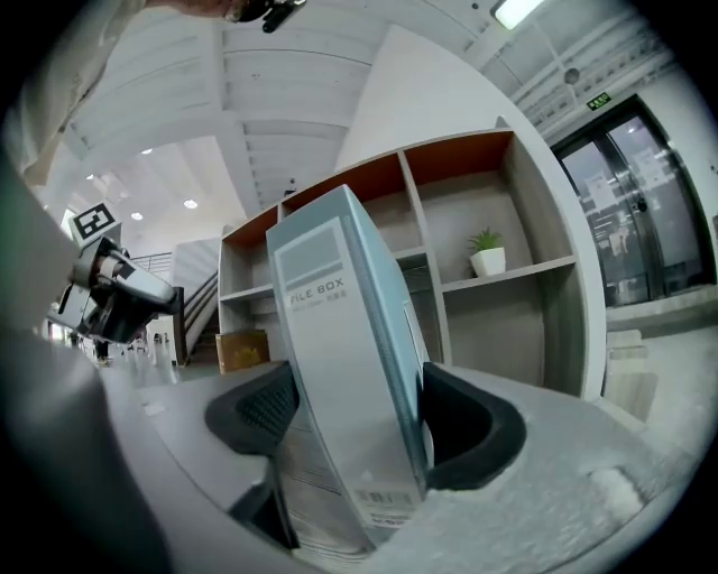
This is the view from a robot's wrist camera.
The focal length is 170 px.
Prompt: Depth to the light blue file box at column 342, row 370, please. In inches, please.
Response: 2.5 inches

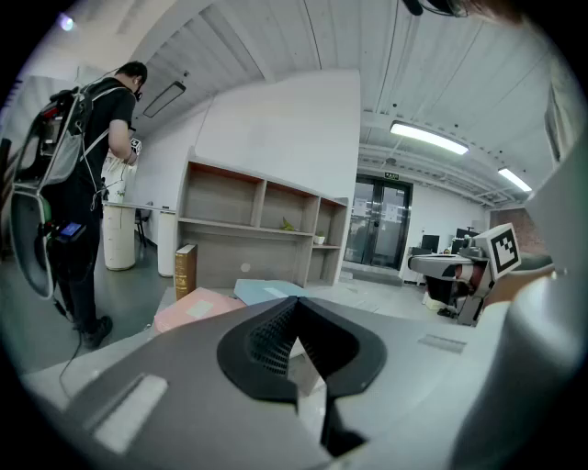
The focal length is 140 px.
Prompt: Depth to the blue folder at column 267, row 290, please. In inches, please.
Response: 19.8 inches

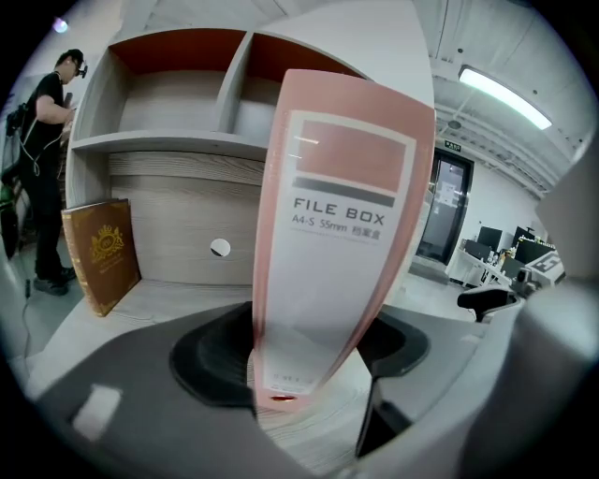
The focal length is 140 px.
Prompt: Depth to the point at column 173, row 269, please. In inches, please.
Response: 11.4 inches

